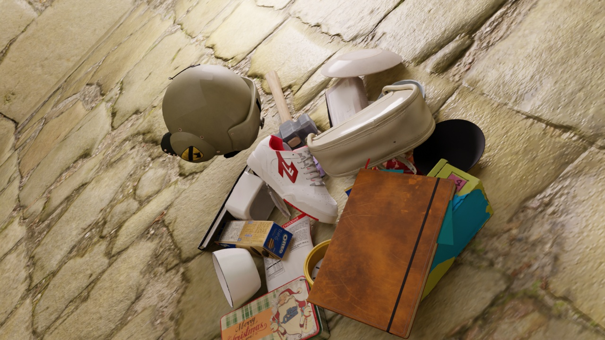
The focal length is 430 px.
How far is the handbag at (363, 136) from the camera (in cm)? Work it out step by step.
Opposite edges: (321, 167), (425, 101)
Actual span ≈ 23.2 cm
Span in the image = √((425 − 321)² + (167 − 101)²) = 123 px
Depth = focal length × actual span / span in the image = 430 × 23.2 / 123 = 81.1 cm
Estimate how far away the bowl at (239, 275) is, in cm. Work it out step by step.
Opposite edges: (219, 250), (240, 306)
Actual span ≈ 11.8 cm
Span in the image = √((240 − 219)² + (306 − 250)²) = 60 px
Depth = focal length × actual span / span in the image = 430 × 11.8 / 60 = 84.6 cm
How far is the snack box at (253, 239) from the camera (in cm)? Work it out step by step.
Opposite edges: (222, 229), (288, 245)
Actual span ≈ 14.1 cm
Span in the image = √((288 − 222)² + (245 − 229)²) = 68 px
Depth = focal length × actual span / span in the image = 430 × 14.1 / 68 = 89.2 cm
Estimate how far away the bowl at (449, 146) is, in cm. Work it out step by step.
Opposite edges: (413, 150), (484, 149)
Actual span ≈ 12.7 cm
Span in the image = √((484 − 413)² + (150 − 149)²) = 71 px
Depth = focal length × actual span / span in the image = 430 × 12.7 / 71 = 76.9 cm
